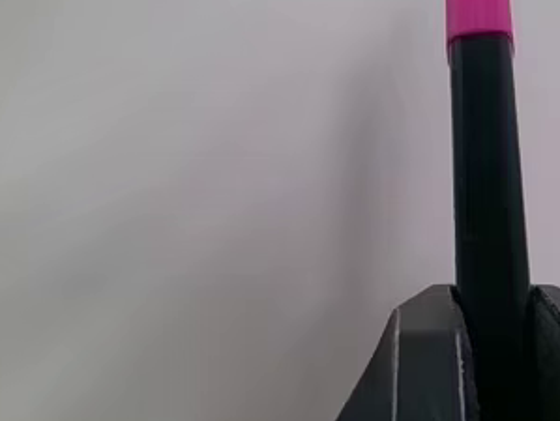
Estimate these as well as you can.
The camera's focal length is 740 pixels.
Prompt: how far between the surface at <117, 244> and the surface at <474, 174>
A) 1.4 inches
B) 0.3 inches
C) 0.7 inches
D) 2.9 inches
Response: D

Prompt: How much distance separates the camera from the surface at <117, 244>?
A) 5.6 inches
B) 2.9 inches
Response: A

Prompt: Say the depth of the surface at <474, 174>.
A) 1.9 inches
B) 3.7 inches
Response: B

